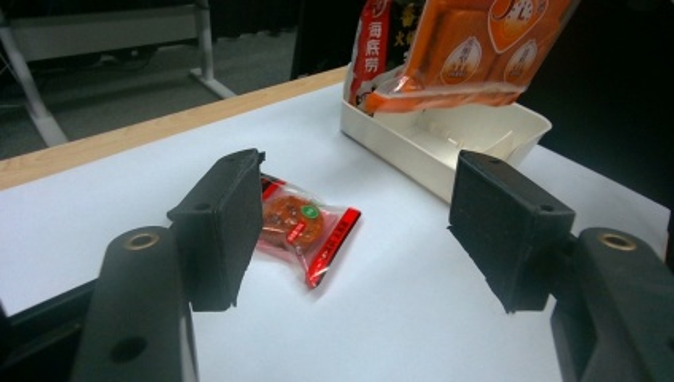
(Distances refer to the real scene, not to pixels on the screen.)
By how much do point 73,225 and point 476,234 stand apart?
0.339 meters

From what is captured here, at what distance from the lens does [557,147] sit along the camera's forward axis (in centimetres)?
58.1

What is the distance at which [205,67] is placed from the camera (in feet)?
5.838

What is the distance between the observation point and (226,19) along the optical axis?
7.391 ft

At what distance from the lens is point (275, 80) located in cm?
202.1

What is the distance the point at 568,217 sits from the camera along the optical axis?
0.073 m

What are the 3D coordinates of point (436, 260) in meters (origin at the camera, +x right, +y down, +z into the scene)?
(0.098, 0.068, 0.342)

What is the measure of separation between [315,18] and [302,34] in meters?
0.091

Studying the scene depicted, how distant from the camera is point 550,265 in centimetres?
7.8

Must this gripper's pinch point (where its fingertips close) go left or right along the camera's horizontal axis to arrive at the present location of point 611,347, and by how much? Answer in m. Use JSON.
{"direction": "right", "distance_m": 0.038}

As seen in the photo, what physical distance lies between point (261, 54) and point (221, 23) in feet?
1.055

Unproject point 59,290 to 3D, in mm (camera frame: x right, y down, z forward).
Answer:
(-208, 74, 256)

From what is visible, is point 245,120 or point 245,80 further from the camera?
point 245,80

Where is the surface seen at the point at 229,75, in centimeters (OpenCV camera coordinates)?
(-61.5, -66.3, 197.1)

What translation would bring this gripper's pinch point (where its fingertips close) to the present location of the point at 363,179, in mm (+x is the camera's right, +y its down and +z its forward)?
(27, -10, 311)

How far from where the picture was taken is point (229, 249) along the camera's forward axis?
8.0 cm

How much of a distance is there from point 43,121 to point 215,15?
123.3 centimetres

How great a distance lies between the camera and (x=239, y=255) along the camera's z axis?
87 millimetres

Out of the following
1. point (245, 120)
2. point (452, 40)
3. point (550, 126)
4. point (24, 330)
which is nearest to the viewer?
point (24, 330)

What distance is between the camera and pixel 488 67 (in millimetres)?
292

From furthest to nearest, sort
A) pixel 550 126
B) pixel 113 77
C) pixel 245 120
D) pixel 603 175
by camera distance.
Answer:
pixel 113 77 → pixel 603 175 → pixel 245 120 → pixel 550 126

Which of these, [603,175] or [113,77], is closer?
[603,175]

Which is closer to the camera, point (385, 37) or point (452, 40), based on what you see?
point (452, 40)

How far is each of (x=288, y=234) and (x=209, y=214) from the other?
234 mm

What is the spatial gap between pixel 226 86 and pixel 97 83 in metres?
0.610

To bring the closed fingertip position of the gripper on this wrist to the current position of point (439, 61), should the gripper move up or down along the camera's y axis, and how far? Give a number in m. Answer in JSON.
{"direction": "up", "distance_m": 0.097}

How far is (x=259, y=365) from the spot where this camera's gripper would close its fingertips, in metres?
0.192
